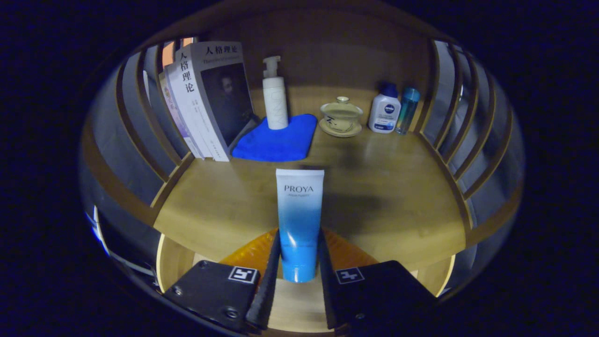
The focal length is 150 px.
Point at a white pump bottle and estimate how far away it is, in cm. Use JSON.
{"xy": [274, 96], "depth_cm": 26.1}
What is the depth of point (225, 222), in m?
0.16
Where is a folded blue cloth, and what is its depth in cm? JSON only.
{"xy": [276, 142], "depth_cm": 25.0}
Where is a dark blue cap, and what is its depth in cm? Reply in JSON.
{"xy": [388, 90], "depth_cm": 22.2}
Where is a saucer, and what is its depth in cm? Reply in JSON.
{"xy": [347, 134], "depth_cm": 26.9}
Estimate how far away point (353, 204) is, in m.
0.18
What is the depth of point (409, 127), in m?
0.28
